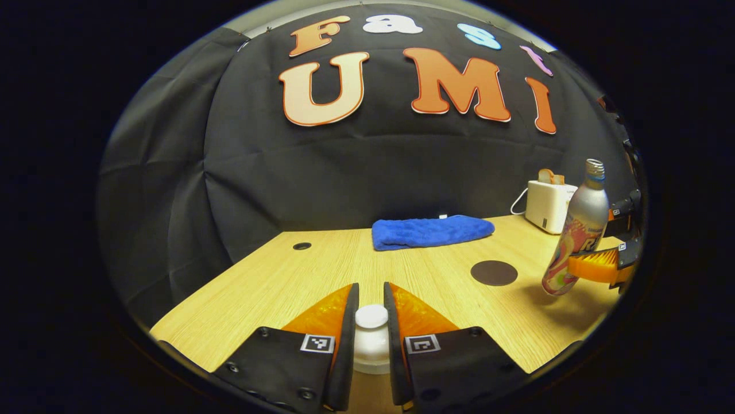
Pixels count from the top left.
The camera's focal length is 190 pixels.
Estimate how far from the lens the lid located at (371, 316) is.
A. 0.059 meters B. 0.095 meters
B
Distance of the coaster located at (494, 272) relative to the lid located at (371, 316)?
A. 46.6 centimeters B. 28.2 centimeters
B
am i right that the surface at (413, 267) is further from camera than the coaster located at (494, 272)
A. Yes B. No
A
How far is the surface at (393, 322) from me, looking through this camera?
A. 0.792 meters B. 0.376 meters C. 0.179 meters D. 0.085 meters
D
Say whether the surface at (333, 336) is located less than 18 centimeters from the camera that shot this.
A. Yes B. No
A
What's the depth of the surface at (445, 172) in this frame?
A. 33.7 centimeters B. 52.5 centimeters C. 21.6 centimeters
B
